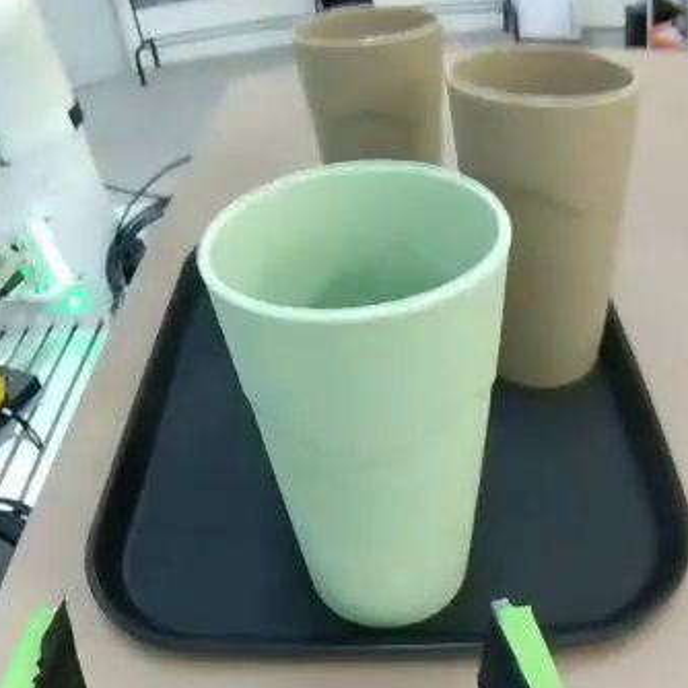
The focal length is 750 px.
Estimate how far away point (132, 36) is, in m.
3.76
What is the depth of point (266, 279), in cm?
23.8
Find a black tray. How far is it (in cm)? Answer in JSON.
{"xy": [581, 536], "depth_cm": 29.5}
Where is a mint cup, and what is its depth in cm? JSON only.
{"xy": [353, 277], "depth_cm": 25.3}
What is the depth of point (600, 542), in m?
0.29
